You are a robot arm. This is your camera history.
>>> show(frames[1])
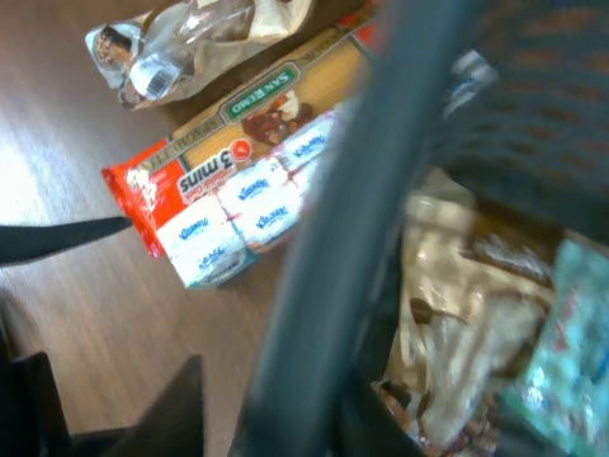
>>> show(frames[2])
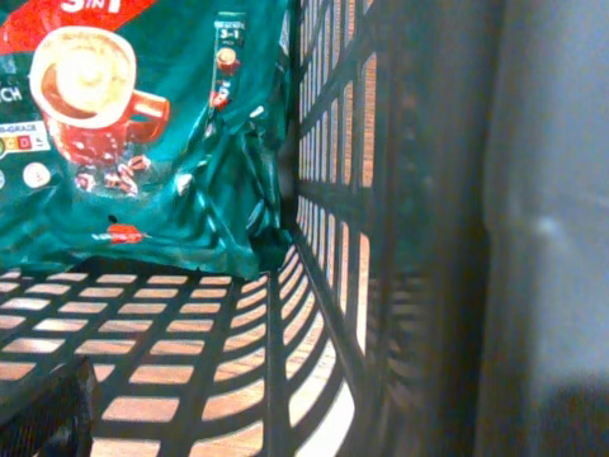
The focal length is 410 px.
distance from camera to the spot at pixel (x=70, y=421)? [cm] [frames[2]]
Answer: 8.3 cm.
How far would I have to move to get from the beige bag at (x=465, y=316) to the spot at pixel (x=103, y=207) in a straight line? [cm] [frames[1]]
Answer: Around 33.1 cm, point to point.
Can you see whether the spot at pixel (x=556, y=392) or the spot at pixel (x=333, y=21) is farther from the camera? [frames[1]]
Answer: The spot at pixel (x=333, y=21), by depth.
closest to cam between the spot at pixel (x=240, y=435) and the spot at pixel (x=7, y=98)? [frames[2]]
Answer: I'd say the spot at pixel (x=240, y=435).
